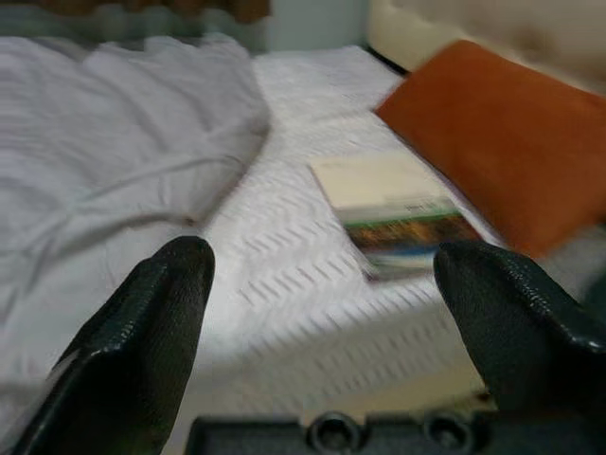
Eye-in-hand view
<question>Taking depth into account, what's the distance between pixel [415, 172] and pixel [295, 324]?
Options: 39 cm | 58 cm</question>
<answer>39 cm</answer>
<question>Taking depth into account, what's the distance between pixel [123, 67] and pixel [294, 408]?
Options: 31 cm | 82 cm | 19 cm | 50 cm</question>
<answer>82 cm</answer>
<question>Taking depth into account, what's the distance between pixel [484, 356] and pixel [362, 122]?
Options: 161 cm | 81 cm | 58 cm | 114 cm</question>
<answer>81 cm</answer>
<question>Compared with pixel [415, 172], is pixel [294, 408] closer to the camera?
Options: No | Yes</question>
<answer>Yes</answer>
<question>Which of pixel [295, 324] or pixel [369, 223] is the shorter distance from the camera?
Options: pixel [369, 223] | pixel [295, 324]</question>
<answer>pixel [295, 324]</answer>
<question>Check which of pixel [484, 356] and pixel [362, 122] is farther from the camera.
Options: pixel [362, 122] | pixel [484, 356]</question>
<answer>pixel [362, 122]</answer>
